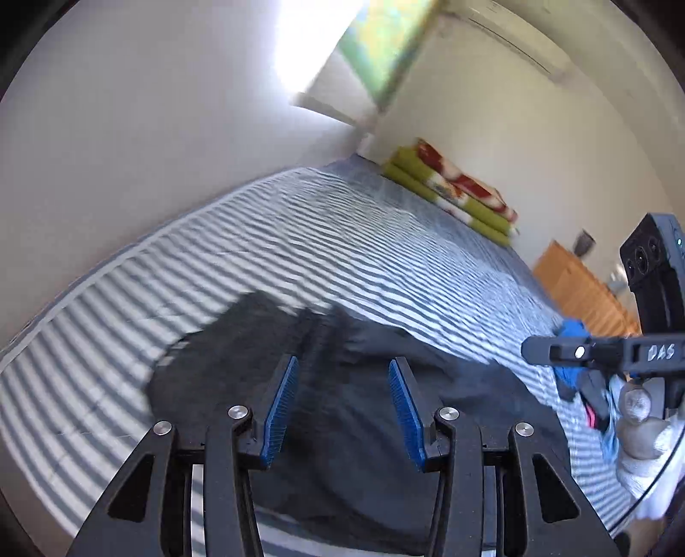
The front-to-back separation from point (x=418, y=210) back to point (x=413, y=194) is 27.8 cm.
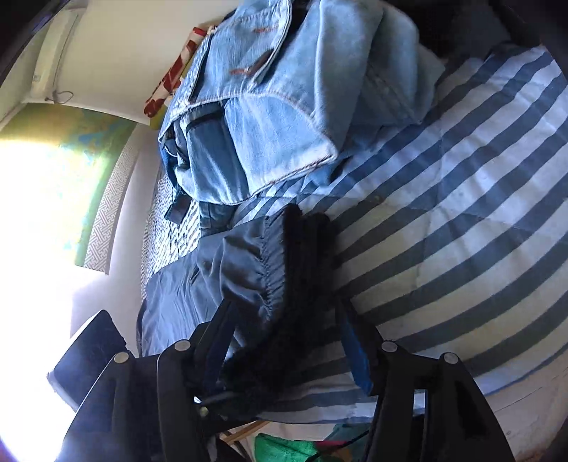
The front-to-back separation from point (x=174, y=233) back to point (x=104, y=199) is 52.8 cm.
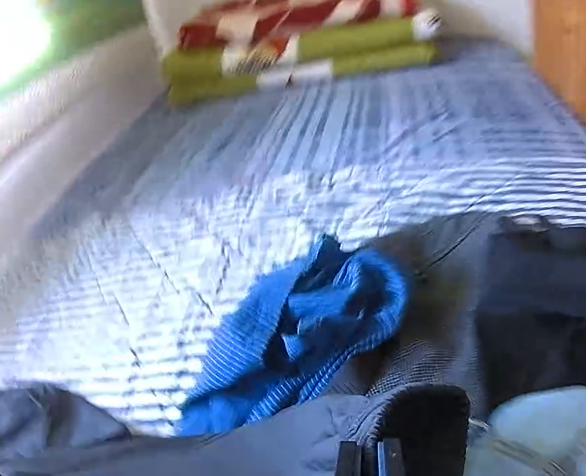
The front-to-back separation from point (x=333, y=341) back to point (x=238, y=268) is 24.6 cm.
